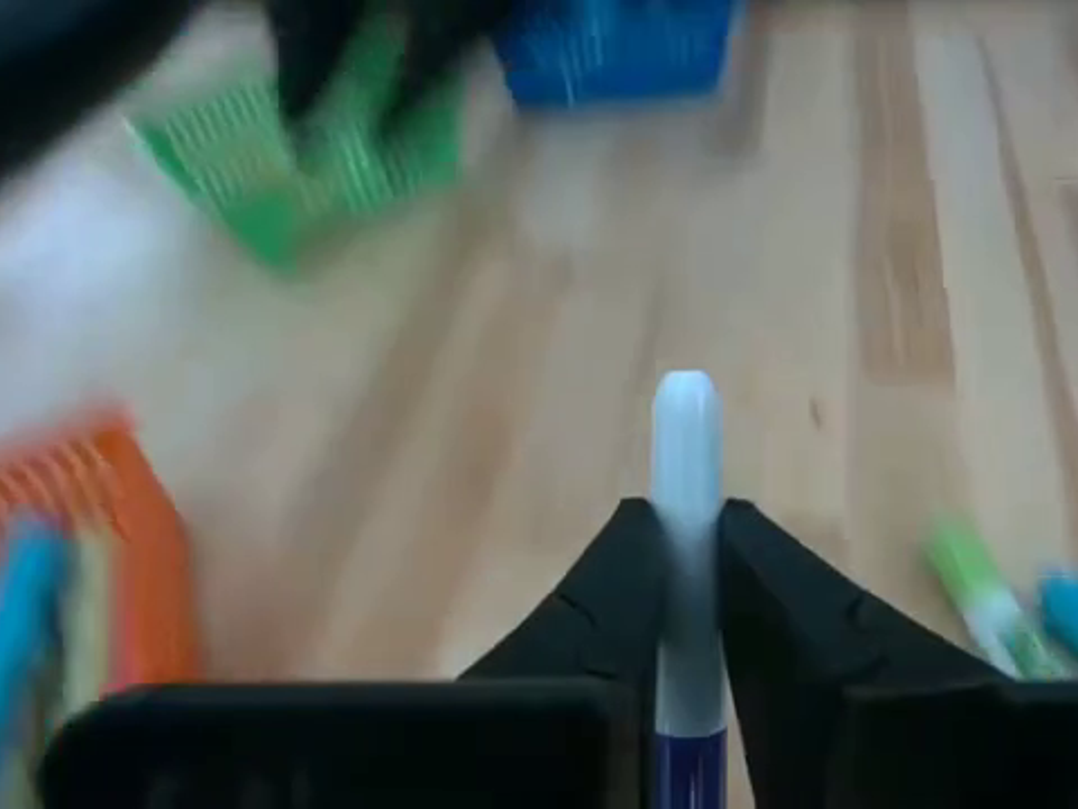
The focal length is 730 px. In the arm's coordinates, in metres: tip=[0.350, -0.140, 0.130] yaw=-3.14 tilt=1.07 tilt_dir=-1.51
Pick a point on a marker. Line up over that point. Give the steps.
Marker: pixel (681, 484)
Going straight down, the gripper lands at: (691, 538)
Error right in the picture ≈ 0.000 m
Error up in the picture ≈ 0.001 m
Picture right, in the arm's axes = (cos(yaw), sin(yaw)) = (cos(-3.14), sin(-3.14)) = (-1.000, -0.002)
Picture up, in the arm's axes = (-sin(yaw), cos(yaw)) = (0.002, -1.000)
Move = error right × picture right + error up × picture up = 0.000 × (-1.000, -0.002) + 0.001 × (0.002, -1.000) = (0.000, -0.001) m
New position = tip + move = (0.350, -0.140) + (0.000, -0.001) = (0.350, -0.141) m
Length of the move = √(0.000² + (-0.001)²) = 0.001 m
Lined up to begin with (within 0.02 m)? 0.001 < 0.02, so yes
